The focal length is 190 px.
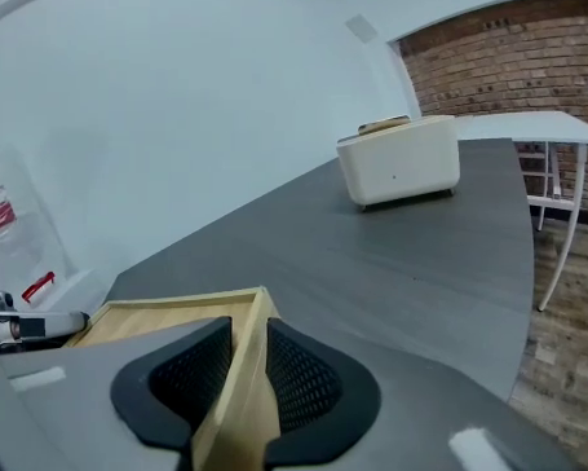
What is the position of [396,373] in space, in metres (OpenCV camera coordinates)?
(0.081, 0.102, 0.127)

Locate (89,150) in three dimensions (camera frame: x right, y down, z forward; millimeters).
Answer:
(-666, -290, 396)

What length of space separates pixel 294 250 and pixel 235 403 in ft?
0.890

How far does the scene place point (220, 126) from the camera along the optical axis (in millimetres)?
666

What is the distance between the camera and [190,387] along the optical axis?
0.206 feet

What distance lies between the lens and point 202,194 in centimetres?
67.4

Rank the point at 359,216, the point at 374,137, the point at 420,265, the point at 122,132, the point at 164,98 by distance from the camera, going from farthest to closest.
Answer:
the point at 164,98 → the point at 122,132 → the point at 359,216 → the point at 374,137 → the point at 420,265

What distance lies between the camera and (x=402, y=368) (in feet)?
0.422

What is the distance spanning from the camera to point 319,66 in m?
0.914

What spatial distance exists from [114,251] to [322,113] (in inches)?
46.05

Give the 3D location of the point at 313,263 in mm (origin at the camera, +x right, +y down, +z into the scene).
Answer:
(29, 41, 291)

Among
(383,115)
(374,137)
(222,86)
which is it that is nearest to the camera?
(374,137)

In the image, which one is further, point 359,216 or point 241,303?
point 359,216

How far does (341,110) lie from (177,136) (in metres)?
0.936

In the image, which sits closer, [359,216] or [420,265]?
[420,265]

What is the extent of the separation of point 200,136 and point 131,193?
336 millimetres

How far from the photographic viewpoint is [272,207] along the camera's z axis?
611 millimetres

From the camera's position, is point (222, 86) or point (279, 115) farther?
point (279, 115)

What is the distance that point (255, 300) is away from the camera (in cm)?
12.3

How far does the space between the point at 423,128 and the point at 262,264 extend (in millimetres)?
345

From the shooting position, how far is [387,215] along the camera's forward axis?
339mm

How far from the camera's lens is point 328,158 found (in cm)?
103.4

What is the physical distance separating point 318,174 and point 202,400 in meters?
0.838
